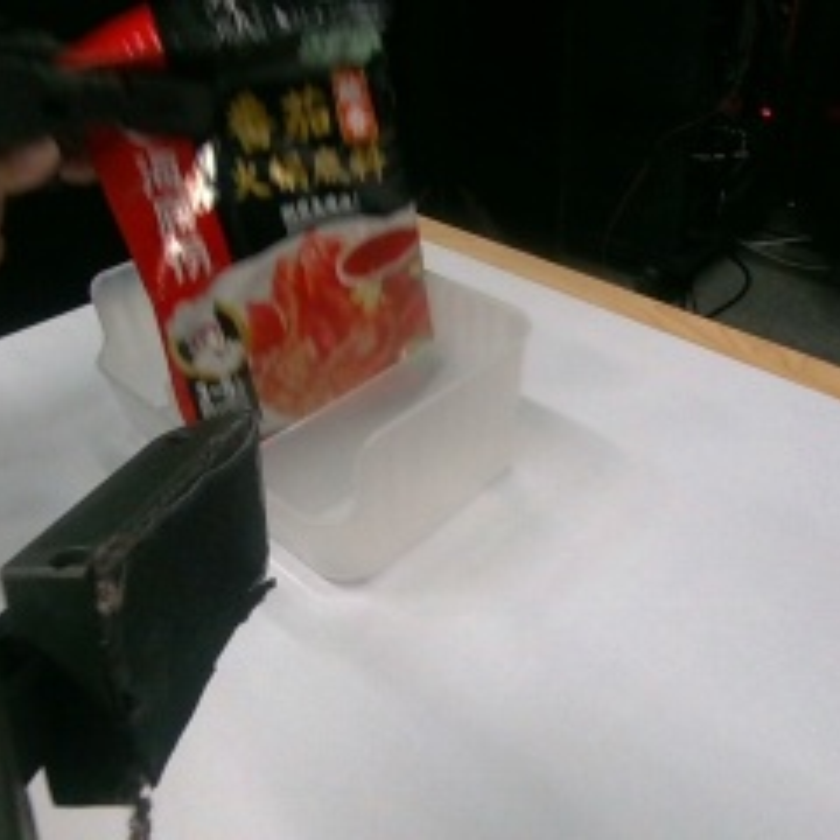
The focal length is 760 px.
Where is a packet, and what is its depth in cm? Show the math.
Pixel: (264, 218)
Endpoints: (124, 230), (408, 190)
Size in pixels = sqrt((408 - 124)^2 + (230 - 190)^2) = 287 px
Real size: about 13.8 cm
Distance = focal length * real size / size in pixels = 760 * 13.8 / 287 = 36.5 cm
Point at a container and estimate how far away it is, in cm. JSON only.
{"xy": [383, 463], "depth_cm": 31.9}
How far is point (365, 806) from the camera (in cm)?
28.0
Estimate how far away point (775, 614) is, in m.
0.343
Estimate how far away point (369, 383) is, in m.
0.384
